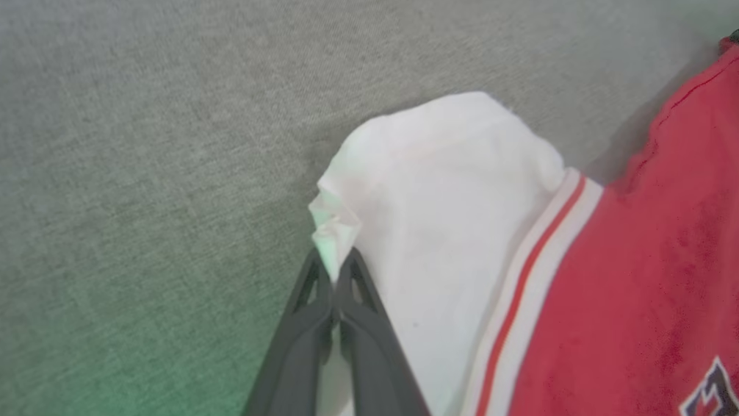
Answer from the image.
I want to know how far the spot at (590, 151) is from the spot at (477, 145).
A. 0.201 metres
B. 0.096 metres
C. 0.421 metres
B
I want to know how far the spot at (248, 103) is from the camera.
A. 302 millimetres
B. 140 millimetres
B
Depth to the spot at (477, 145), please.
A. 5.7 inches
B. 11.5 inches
A
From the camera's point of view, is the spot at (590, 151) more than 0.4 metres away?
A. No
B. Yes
A
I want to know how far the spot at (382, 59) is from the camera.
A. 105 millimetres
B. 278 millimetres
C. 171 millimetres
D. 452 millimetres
C
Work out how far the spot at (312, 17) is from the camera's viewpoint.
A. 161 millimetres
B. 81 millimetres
A
